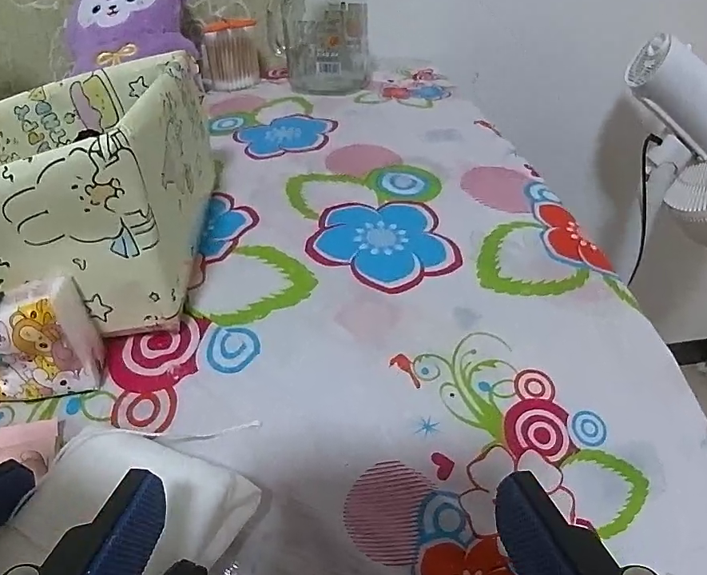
The estimated depth of the floral cloth at (x=414, y=310) from the camera is 22.1cm.
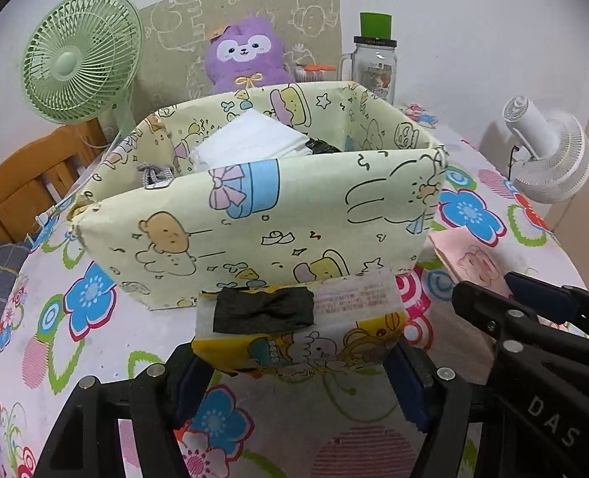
The estimated depth of the yellow cartoon tissue pack at (x=300, y=328) from the camera is 7.5cm.
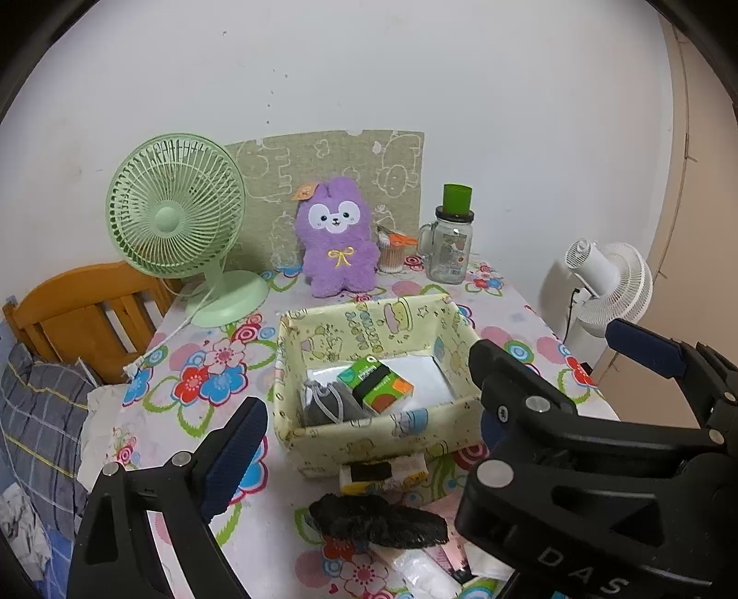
The estimated depth of pixel (x=540, y=408) from the camera is 6.0cm.
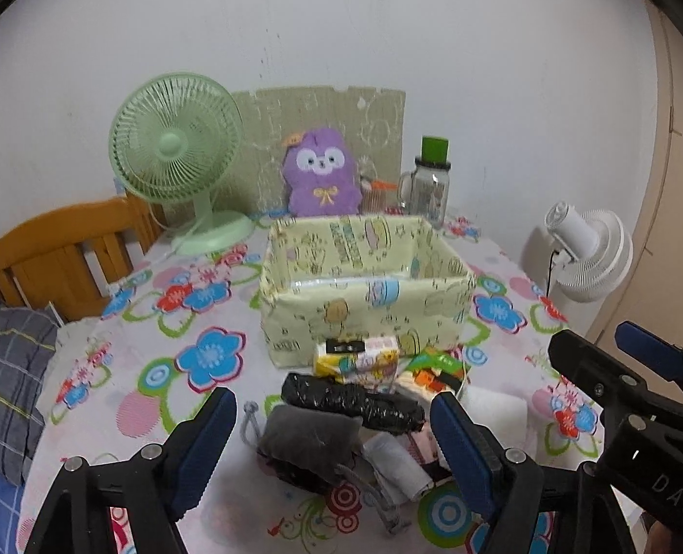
The estimated depth of the purple plush at (x=323, y=174) from the camera is 53.3cm.
